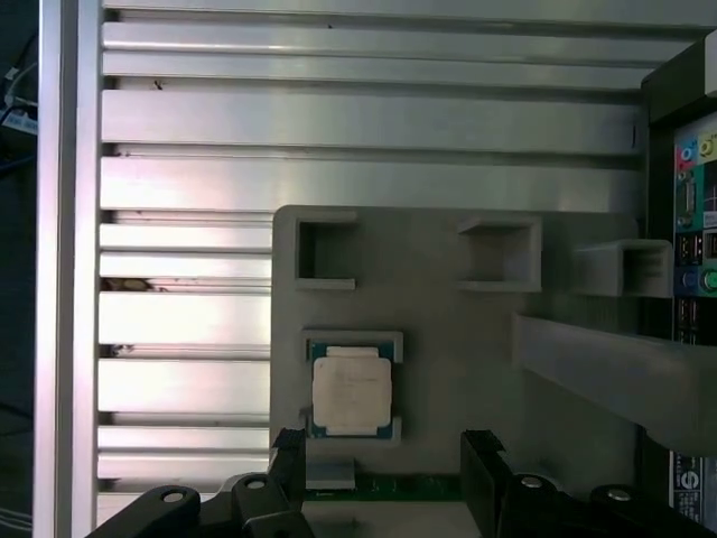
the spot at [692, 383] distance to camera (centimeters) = 12.2
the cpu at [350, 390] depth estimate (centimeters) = 24.2
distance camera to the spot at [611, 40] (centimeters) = 26.6
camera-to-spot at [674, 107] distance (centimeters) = 23.2
